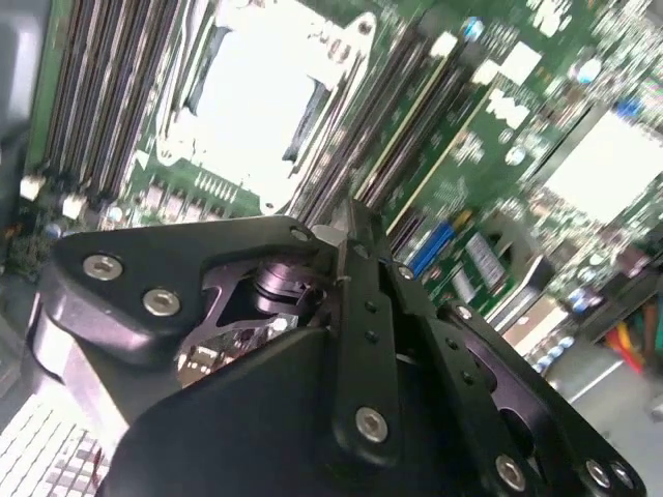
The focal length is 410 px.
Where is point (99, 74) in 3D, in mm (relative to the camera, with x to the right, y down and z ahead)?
(-102, -76, 181)

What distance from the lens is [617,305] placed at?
0.22 meters

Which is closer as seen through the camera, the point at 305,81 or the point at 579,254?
the point at 305,81

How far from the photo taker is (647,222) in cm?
21.6

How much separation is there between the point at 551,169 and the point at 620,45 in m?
0.06

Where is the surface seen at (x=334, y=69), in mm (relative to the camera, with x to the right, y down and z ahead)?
(2, -76, 176)

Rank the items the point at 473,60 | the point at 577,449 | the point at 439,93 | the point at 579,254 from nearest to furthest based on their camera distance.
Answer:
the point at 577,449 → the point at 473,60 → the point at 439,93 → the point at 579,254

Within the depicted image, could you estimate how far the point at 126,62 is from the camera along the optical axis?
0.586ft

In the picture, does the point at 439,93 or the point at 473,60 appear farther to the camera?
the point at 439,93

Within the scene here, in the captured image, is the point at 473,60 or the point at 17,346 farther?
the point at 17,346

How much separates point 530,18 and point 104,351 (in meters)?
0.19

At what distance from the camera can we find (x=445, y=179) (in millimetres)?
206

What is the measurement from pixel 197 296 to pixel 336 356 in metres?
0.03

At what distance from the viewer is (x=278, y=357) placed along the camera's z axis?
0.08 metres

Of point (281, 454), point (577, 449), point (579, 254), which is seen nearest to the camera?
point (281, 454)

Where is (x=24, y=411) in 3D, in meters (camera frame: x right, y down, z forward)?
(-0.143, 0.078, 0.189)

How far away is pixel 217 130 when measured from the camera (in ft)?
0.62

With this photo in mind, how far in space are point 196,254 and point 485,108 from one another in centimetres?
15.6

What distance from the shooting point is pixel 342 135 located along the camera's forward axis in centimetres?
19.4

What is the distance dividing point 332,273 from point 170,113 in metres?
0.12

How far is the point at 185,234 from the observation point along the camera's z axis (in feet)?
0.31

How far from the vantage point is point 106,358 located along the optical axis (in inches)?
2.71

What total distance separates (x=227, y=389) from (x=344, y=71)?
0.15 m
